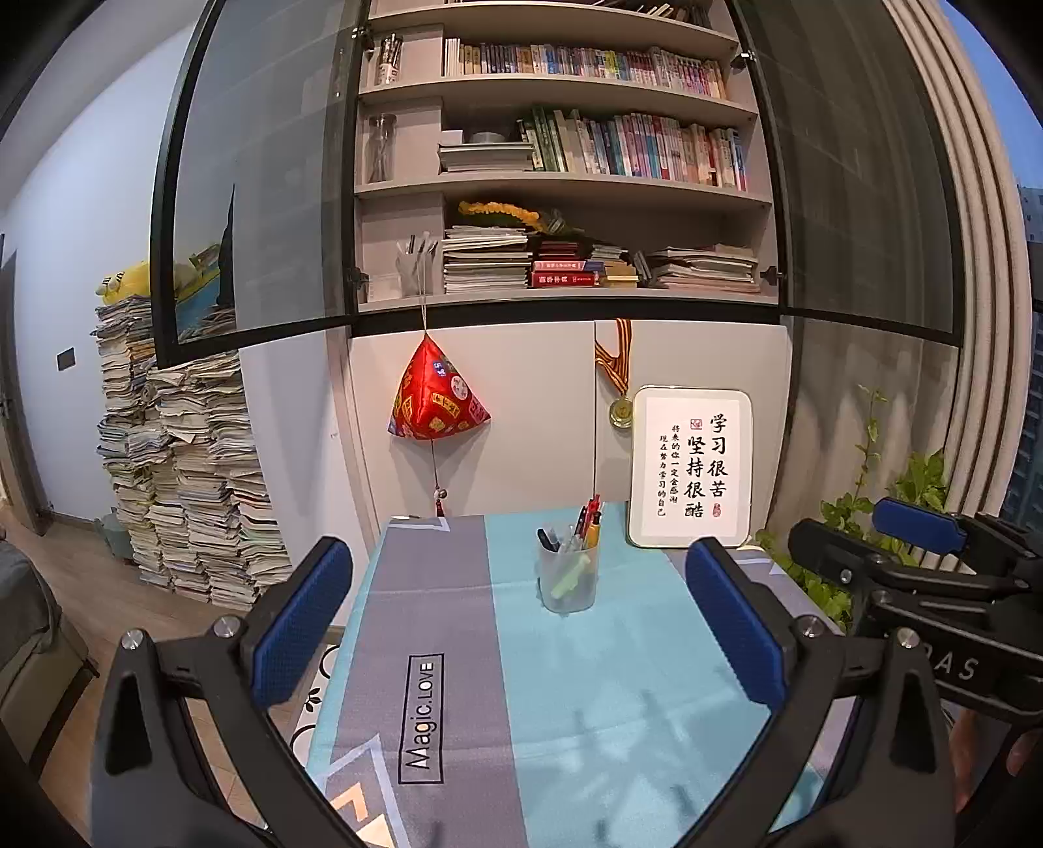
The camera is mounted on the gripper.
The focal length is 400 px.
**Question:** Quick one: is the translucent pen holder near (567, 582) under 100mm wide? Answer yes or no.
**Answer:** yes

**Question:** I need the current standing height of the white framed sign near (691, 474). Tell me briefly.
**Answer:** I'd say 209mm.

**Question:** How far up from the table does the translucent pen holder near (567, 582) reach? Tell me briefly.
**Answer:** I'd say 86mm.

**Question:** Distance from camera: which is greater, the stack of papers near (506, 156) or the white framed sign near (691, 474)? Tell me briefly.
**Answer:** The stack of papers is the farther one.

